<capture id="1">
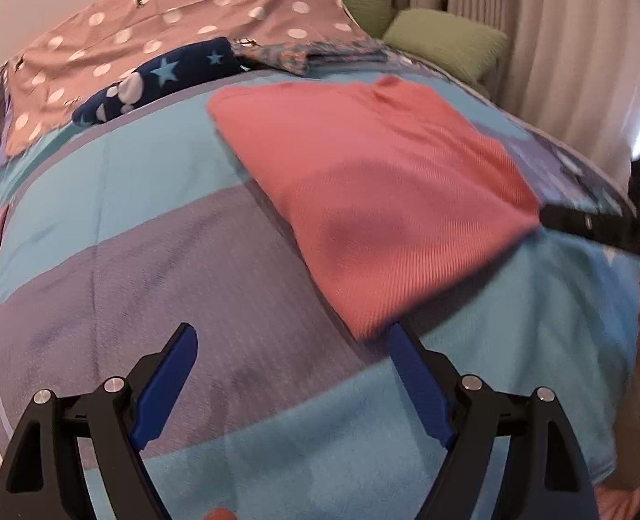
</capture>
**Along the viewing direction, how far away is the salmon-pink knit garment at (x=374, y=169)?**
around 0.154 m

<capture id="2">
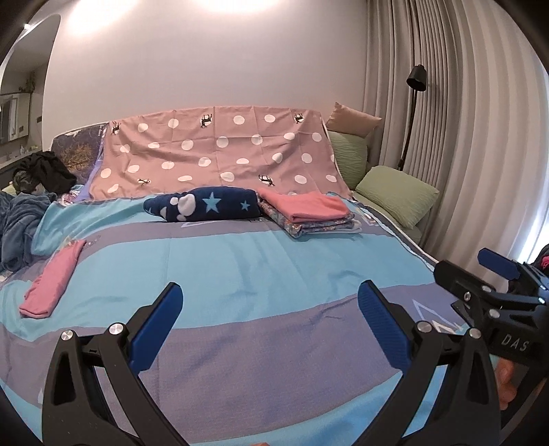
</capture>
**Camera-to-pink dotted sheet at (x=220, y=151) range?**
around 1.088 m

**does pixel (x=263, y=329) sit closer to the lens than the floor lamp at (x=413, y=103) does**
yep

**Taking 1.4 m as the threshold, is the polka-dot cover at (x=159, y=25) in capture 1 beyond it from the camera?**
nope

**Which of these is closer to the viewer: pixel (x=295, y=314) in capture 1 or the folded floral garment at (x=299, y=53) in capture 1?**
pixel (x=295, y=314) in capture 1

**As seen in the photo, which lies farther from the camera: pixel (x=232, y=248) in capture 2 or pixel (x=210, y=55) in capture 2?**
pixel (x=210, y=55) in capture 2

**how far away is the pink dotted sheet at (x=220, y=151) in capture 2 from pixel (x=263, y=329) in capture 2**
around 1.024 m

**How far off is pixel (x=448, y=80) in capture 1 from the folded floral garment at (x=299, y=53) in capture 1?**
around 0.418 m

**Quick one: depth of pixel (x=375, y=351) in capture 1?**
around 0.130 m

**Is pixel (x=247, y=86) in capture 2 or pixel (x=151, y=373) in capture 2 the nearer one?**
pixel (x=151, y=373) in capture 2

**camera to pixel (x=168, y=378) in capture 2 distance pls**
around 0.170 m

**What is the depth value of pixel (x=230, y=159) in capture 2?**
around 1.065 m

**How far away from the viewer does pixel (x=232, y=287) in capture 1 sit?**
around 0.150 m

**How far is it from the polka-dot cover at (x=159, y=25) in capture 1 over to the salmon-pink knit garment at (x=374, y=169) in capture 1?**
around 1.105 m

